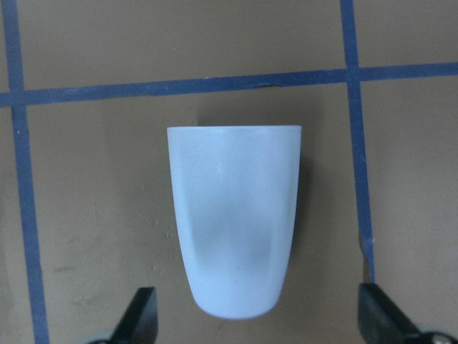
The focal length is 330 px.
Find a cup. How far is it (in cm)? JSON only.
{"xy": [234, 173], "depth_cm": 18.3}
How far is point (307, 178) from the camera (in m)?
0.239
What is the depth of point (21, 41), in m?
0.223
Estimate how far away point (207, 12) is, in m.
0.232
